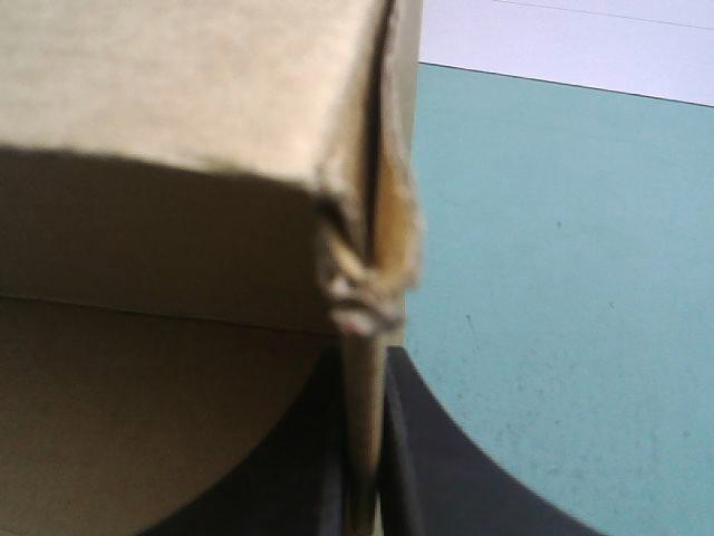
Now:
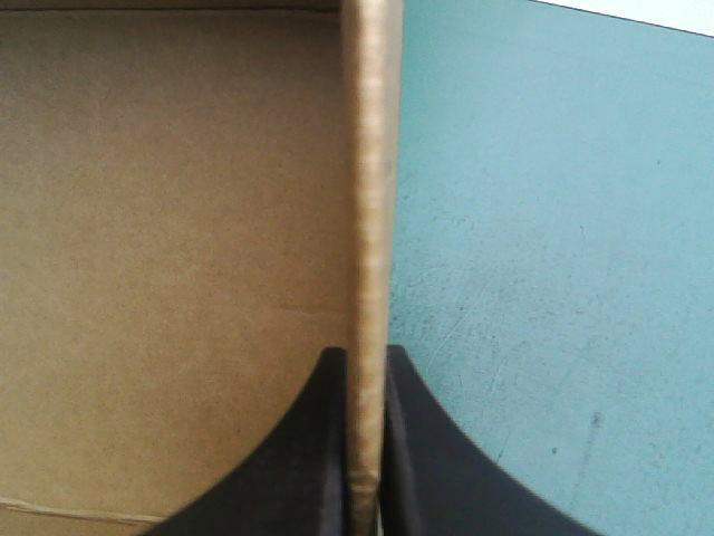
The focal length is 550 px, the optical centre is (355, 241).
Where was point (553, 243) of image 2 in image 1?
[426, 344]
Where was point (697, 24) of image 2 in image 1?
[562, 82]
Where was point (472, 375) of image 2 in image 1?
out of view
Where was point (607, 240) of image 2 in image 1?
[503, 334]
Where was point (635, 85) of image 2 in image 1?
[504, 142]
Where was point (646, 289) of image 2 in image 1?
[574, 406]
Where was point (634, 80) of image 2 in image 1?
[502, 137]
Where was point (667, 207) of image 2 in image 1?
[576, 282]
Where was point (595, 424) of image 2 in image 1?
out of view
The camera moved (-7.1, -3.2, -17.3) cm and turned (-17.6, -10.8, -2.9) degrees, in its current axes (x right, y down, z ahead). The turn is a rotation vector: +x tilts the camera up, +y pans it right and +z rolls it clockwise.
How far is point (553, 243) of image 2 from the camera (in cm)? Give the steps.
In image 1: (426, 344)
Lens distortion: small
Without the rotation = (426, 344) rotated by (17.6, 10.8, 2.9) degrees = (533, 180)
Shift in y = 180 - 243 = -63 px
Pixels from centre = 180 - 241 = -61 px
Depth = (focal length · move down - pixels from centre · move ahead) / shift = (550 · (-3.2) - (-61) · (-17.3)) / (-63) = (-1760 - 1055.3) / (-63) = -2815.3 / (-63) = 44.7 cm
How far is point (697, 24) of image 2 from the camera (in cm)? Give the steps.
In image 1: (562, 82)
Lens distortion: small
Without the rotation = (562, 82) rotated by (17.6, 10.8, 2.9) degrees = (755, -140)
Shift in y = -140 - 24 = -164 px
Pixels from centre = -140 - 241 = -381 px
Depth = (focal length · move down - pixels from centre · move ahead) / shift = (550 · (-3.2) - (-381) · (-17.3)) / (-164) = (-1760 - 6591.3) / (-164) = -8351.3 / (-164) = 50.9 cm
